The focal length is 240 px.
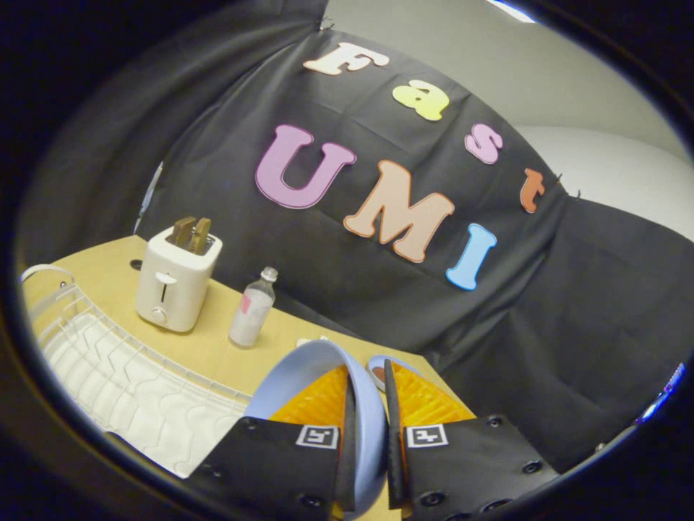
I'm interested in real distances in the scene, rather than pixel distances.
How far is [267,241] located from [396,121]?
702mm

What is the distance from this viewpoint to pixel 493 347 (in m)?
0.91

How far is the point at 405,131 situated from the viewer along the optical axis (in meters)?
0.77

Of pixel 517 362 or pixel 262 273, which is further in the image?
pixel 517 362

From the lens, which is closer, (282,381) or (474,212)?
(282,381)

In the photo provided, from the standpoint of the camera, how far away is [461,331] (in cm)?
93.8

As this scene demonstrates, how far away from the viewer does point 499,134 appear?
0.83m

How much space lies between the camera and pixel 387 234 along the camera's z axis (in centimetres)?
82.6

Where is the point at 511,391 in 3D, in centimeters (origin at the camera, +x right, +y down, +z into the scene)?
(72.1, 67.9, 70.8)

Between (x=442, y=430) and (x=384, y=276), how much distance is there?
0.81m

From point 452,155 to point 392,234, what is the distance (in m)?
0.47

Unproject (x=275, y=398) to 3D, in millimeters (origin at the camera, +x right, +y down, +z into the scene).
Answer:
(-71, 143, 176)

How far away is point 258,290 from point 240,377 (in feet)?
0.64

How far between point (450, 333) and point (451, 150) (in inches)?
35.44

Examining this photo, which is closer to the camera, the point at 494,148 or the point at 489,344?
the point at 494,148

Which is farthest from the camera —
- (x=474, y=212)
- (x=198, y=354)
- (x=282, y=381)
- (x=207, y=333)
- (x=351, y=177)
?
(x=474, y=212)

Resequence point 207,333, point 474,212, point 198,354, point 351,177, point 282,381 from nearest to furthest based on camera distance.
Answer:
point 282,381 → point 198,354 → point 207,333 → point 351,177 → point 474,212

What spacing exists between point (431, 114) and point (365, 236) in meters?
0.68

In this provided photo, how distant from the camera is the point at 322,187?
767 millimetres

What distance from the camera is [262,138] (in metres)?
0.70

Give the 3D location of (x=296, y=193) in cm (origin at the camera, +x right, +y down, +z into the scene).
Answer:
(-17.5, -25.7, 75.9)

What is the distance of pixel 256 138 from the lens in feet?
2.27

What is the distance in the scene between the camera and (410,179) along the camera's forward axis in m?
0.81
